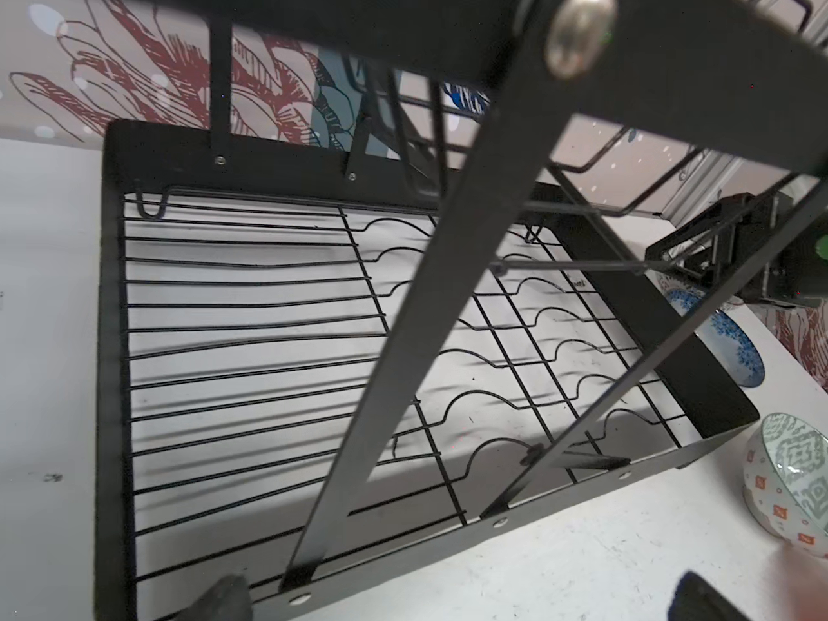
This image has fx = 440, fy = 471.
Query: Avoiding the dish rack at (401, 360): gripper up or down in frame?
A: up B: down
Result: B
Query: hand right of the dish rack at (401, 360)?
A: No B: Yes
Result: B
